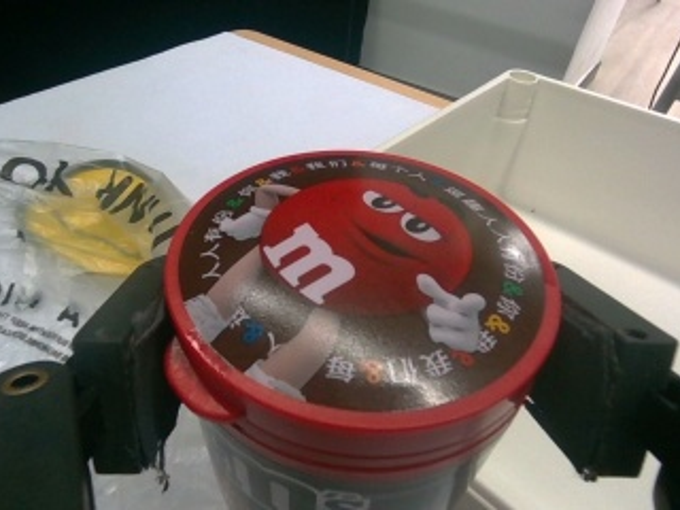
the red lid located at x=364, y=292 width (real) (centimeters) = 5.3
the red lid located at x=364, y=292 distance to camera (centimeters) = 5.9
